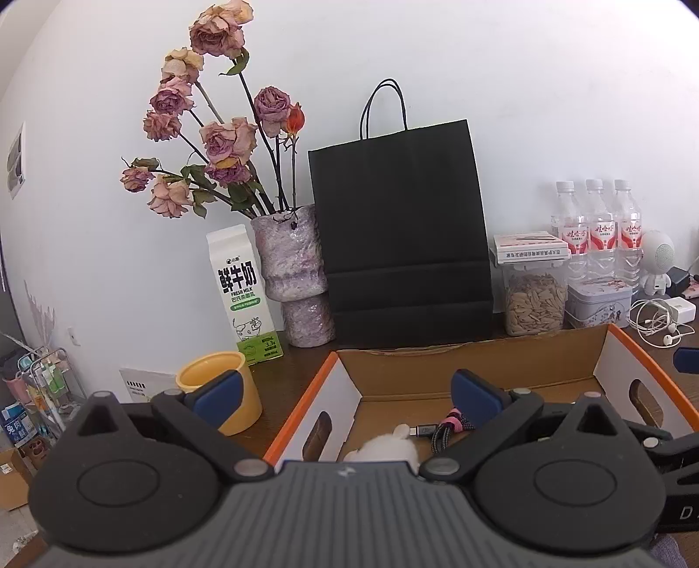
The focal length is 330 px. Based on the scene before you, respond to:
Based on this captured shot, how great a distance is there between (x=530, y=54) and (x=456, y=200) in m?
0.348

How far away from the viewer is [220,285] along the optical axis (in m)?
0.497

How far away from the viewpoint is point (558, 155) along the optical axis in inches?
17.55

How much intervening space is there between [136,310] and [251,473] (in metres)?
1.036

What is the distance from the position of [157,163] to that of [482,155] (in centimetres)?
58.8

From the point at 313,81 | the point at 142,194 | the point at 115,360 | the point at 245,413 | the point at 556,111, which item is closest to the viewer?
the point at 245,413

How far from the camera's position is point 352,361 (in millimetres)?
368

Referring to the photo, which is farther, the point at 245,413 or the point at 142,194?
the point at 142,194

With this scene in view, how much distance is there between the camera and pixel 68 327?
1.094 m

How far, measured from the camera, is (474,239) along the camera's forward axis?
43.0 cm

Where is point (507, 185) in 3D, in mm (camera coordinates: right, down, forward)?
(275, -184, 493)

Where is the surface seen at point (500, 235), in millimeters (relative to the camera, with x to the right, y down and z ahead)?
(252, -93, 493)

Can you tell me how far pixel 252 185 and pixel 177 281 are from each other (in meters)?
0.441

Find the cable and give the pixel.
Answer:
[441,431]

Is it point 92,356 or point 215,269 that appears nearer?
point 215,269

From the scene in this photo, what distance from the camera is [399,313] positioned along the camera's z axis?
19.66 inches

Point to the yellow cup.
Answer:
[250, 400]

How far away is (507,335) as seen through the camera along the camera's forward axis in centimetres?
46.1

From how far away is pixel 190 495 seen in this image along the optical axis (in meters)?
0.046
